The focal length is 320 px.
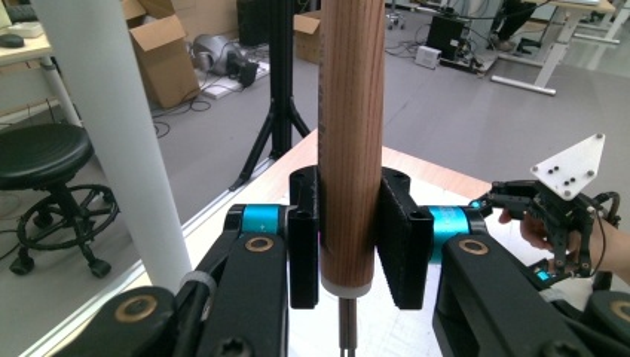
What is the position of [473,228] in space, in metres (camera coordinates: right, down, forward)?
(0.035, 0.011, 0.072)

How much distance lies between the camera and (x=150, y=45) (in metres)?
1.783

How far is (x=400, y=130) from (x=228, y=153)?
1116 millimetres

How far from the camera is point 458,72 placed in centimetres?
305.5

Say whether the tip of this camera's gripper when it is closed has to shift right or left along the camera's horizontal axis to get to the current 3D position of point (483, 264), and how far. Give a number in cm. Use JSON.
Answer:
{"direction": "right", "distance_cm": 2.4}

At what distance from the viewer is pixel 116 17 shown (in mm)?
88

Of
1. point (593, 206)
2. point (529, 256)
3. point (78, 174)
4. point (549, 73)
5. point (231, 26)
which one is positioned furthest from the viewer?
point (231, 26)

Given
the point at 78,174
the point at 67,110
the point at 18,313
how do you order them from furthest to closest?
the point at 67,110
the point at 78,174
the point at 18,313

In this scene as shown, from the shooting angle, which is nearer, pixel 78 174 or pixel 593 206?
pixel 593 206

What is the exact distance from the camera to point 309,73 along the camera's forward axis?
2.759m

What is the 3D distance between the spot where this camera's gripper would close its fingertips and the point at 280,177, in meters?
0.548

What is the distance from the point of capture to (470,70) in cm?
305.3

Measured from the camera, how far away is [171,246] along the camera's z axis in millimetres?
132

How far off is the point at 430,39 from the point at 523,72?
1.017m

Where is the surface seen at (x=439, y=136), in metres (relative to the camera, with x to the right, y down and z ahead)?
(0.809, -0.278, 2.104)

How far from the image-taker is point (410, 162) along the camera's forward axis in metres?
0.732

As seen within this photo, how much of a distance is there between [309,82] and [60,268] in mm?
2043

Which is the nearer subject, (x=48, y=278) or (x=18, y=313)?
(x=18, y=313)

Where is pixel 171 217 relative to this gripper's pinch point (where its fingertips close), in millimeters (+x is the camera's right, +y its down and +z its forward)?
(-67, 8, 14)

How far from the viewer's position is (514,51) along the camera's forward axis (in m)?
3.535

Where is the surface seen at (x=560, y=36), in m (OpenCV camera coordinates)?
(1.989, -1.152, 2.590)

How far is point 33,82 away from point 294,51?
76.47 inches

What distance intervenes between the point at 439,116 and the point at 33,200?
7.815 feet

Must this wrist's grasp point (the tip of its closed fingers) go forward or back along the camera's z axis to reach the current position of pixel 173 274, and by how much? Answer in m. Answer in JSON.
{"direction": "forward", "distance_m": 0.026}

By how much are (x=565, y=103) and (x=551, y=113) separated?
0.332 meters

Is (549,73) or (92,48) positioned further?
(549,73)

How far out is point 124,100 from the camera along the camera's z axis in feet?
0.315
